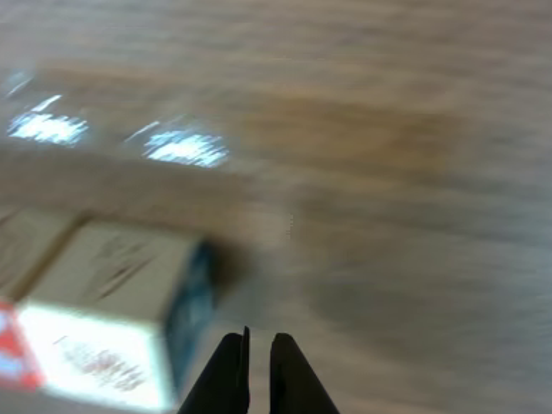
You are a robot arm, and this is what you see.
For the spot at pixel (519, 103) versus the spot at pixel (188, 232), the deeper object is the spot at pixel (188, 232).
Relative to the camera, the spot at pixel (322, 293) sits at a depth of 113 mm.
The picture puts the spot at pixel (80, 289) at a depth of 92 mm.
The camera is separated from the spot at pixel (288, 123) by 88 mm.
